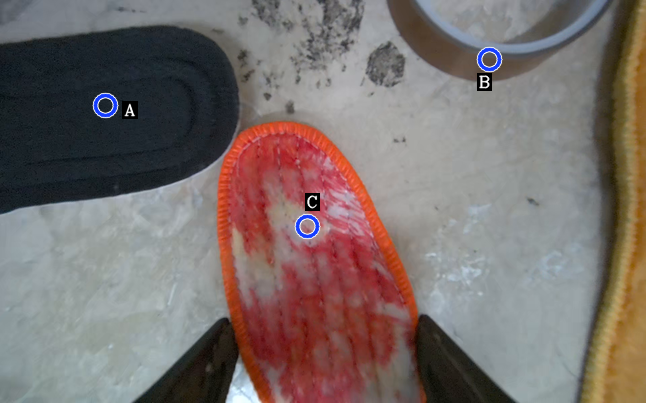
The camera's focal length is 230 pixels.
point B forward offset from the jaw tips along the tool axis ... 0.039 meters.
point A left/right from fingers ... Left by 0.096 meters.
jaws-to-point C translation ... Left by 0.006 meters / up by 0.039 meters / forward by 0.014 meters.
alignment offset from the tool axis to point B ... Right by 0.064 meters / up by 0.094 meters.
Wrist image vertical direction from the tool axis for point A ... Up.
